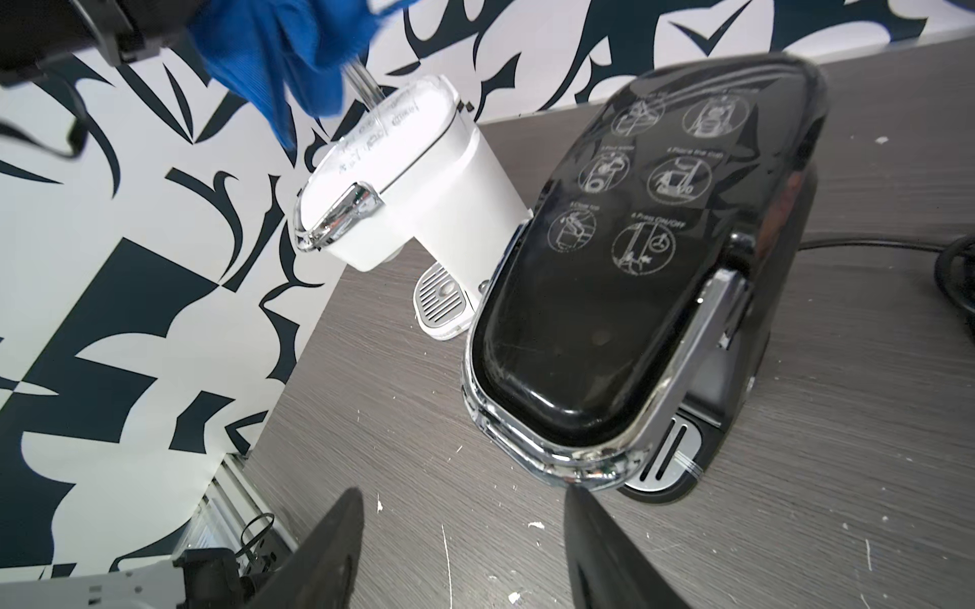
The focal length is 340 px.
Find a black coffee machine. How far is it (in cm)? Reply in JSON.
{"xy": [617, 339], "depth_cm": 12.8}
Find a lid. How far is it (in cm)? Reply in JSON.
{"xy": [394, 134], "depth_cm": 28.9}
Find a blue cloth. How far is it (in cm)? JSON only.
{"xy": [269, 45], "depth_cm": 21.0}
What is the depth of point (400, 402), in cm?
48.3
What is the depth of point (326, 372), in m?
0.60
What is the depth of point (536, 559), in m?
0.32
